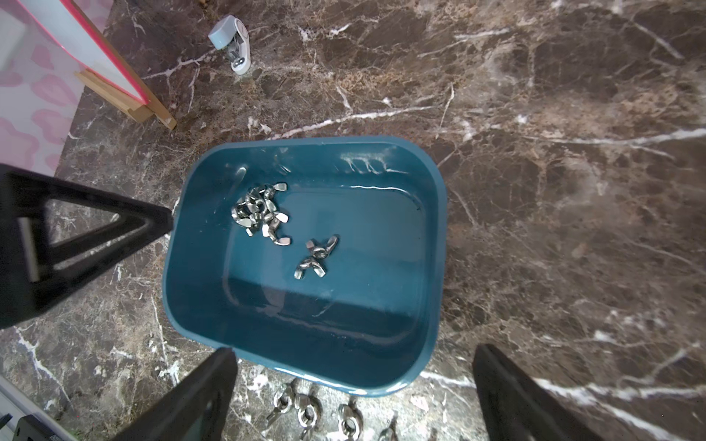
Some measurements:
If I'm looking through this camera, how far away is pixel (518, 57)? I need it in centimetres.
22.5 centimetres
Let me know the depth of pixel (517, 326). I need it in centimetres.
18.9 centimetres
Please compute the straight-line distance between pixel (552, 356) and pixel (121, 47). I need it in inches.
30.5 inches
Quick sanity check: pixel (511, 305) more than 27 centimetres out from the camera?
Nope
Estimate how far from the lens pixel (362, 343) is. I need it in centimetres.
21.9 centimetres
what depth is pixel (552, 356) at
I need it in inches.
7.0 inches
